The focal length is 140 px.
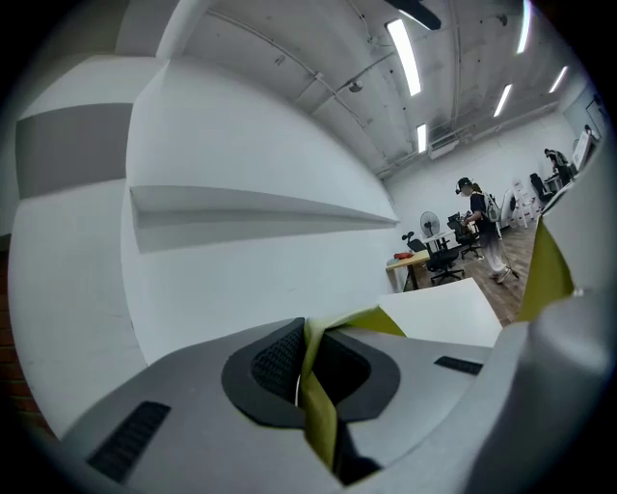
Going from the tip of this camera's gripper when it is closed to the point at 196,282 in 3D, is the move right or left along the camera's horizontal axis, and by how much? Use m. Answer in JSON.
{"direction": "left", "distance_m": 0.393}

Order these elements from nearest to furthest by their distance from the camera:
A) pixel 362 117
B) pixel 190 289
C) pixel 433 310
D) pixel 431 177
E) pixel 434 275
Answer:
1. pixel 190 289
2. pixel 433 310
3. pixel 362 117
4. pixel 434 275
5. pixel 431 177

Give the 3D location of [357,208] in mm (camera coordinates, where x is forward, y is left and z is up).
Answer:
(1365, -496, 367)

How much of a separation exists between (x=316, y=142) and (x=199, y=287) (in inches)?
62.10

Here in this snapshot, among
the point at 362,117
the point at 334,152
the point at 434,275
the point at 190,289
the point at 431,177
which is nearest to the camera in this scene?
the point at 190,289

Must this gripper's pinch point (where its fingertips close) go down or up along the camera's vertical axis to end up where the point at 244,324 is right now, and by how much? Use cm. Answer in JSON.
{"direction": "down", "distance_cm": 25.0}

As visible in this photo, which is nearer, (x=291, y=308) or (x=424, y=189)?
(x=291, y=308)

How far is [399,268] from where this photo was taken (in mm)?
2751

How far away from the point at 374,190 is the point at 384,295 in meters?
2.375

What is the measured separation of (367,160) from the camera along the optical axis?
323.3 centimetres

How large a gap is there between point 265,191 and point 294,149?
57.4 centimetres

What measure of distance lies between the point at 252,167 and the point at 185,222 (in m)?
0.363

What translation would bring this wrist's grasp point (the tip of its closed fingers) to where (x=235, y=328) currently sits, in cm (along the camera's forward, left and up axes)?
(35.2, 27.3, -25.4)

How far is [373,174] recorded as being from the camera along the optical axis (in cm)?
359.9

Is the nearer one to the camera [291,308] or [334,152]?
[291,308]

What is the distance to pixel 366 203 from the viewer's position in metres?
1.745

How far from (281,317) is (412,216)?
202.02 inches

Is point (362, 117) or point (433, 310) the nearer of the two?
point (433, 310)

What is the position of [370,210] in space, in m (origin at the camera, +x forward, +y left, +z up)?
(1.750, -0.821, 0.454)

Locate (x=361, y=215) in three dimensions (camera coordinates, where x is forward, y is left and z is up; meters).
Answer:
(1.644, -0.643, 0.361)

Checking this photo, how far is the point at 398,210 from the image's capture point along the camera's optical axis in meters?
4.397

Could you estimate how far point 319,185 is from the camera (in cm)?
96.5

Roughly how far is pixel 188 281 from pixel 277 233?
47.4 cm

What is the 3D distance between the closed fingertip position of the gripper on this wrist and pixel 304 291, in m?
0.678

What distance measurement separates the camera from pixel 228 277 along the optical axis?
510mm

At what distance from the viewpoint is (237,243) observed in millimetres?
585

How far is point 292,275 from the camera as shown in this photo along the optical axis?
0.741m
